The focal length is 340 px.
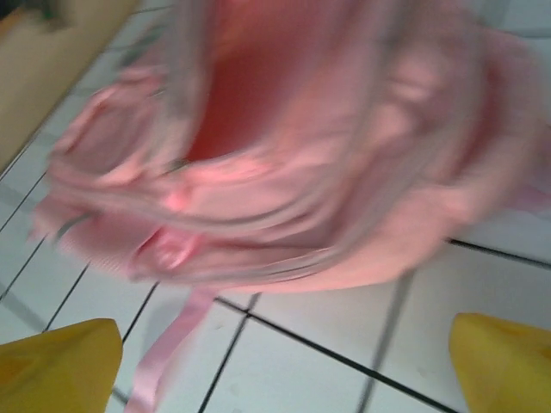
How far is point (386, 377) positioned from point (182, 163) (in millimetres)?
184

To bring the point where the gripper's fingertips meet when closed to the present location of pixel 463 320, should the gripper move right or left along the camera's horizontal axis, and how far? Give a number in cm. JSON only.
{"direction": "right", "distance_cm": 4.6}

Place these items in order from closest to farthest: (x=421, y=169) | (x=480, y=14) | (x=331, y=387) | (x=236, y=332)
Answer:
(x=421, y=169) → (x=331, y=387) → (x=236, y=332) → (x=480, y=14)

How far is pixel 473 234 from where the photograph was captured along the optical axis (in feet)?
0.743

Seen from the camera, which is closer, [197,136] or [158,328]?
[197,136]

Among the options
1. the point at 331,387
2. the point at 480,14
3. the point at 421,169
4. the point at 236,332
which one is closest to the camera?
the point at 421,169

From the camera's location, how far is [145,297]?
30.6 cm

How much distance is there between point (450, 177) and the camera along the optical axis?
184mm

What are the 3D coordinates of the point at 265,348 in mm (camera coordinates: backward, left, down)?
(-243, 7, 99)

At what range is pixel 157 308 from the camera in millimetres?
295

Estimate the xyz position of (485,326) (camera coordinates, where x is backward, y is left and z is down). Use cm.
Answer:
(-7.8, -4.9, 2.7)

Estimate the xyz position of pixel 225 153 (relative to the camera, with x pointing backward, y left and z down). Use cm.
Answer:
(-20.1, 3.0, -3.3)

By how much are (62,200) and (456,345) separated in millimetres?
357

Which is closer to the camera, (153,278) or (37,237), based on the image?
(153,278)

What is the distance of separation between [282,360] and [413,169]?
0.153m

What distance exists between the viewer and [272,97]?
0.680ft

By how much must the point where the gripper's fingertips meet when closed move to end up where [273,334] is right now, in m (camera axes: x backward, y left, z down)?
(-0.152, 0.003, 0.055)

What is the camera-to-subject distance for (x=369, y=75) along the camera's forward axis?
194 millimetres

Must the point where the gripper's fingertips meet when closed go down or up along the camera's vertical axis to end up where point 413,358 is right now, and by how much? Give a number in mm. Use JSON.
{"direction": "down", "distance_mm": 56}

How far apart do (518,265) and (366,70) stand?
0.497 feet

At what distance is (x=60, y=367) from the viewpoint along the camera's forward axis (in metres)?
0.070

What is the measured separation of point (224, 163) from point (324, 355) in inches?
5.58

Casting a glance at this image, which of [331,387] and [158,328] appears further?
[158,328]

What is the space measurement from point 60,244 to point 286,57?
0.252 m

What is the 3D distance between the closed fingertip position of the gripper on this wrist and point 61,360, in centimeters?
5.2

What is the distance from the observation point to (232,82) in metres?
0.228

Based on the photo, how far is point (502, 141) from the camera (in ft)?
0.612
